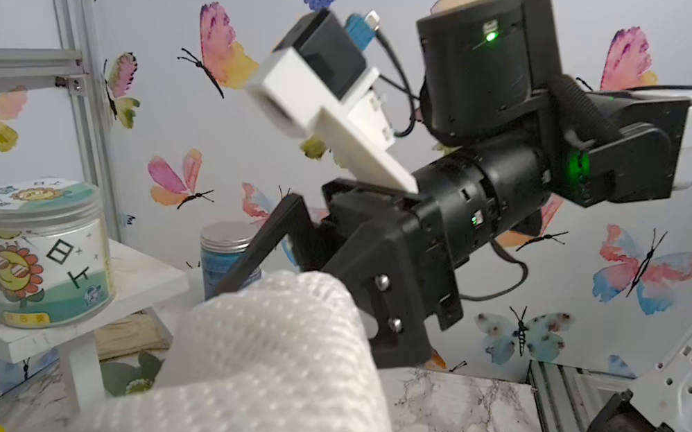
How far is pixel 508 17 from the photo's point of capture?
22.5cm

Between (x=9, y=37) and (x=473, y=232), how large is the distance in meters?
0.685

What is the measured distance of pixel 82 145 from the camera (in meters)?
0.772

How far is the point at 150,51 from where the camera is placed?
74.6 cm

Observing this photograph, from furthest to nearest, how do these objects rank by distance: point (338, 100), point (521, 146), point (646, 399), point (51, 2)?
point (51, 2) > point (646, 399) > point (521, 146) > point (338, 100)

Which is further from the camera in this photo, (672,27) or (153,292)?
(672,27)

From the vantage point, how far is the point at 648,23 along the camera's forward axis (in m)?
0.590

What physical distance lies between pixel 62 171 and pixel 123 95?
0.143 m

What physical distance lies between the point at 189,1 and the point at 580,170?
0.636 m

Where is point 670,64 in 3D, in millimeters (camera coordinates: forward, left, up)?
(595, -424, 182)

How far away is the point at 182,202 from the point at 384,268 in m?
0.678

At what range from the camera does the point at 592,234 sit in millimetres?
679

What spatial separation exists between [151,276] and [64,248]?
10.2 cm

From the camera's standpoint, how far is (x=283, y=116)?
19.7cm

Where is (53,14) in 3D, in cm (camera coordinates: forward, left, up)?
(71.5, 41.1, 26.4)

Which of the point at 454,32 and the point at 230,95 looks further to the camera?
the point at 230,95

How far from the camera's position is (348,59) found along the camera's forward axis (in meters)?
0.200

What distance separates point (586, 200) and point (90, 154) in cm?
75.4

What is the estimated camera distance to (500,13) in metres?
0.224

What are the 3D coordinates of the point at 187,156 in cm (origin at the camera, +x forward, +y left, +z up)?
(78.0, 25.2, 8.6)

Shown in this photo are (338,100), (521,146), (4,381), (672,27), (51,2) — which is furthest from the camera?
(51,2)

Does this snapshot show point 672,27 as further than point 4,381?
No

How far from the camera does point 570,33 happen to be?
24.09 inches
